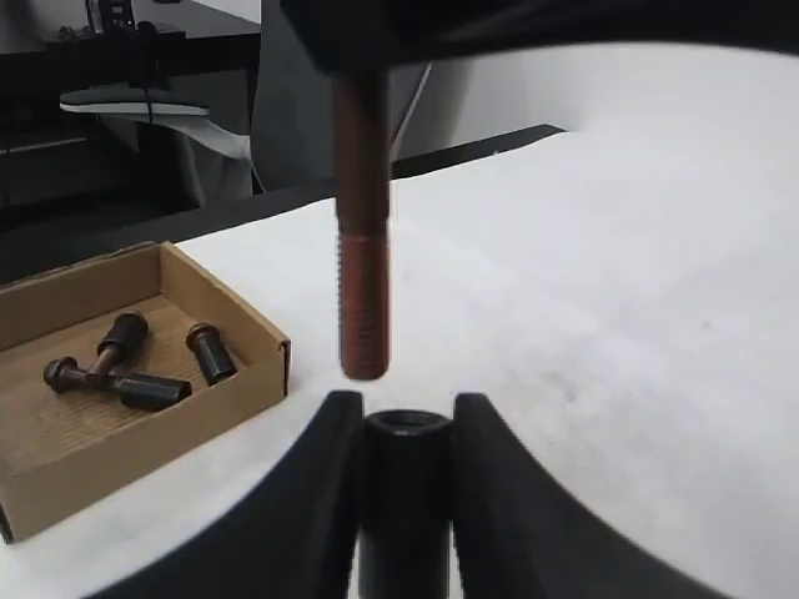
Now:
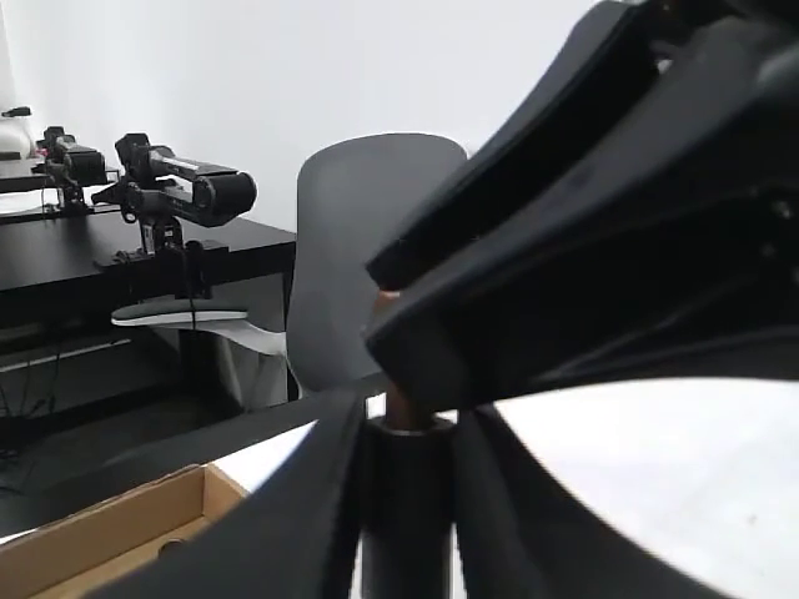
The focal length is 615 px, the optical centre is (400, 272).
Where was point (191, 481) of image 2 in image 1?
[146, 257]
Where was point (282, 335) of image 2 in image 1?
[247, 137]
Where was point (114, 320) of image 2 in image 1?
[63, 104]
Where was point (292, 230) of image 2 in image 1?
[256, 20]
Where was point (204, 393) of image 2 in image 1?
[166, 198]
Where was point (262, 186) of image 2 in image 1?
out of view
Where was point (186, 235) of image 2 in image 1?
[137, 14]
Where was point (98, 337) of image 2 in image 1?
[50, 134]
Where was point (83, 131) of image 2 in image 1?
out of view
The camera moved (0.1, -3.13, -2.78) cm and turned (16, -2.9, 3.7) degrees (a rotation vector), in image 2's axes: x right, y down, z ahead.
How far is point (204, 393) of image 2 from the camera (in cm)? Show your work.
Match in image 1: (166, 198)
Lens distortion: small
Without the rotation = (166, 198) rotated by (-16, 2.9, -3.7) degrees = (201, 385)
Disparity in y = 385 - 393 = -8 px, too small to triangulate
Depth by eye ~ 220.3 cm
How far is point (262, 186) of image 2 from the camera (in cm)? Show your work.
Match in image 1: out of view, so can't triangulate
Depth by eye ~ 157.1 cm
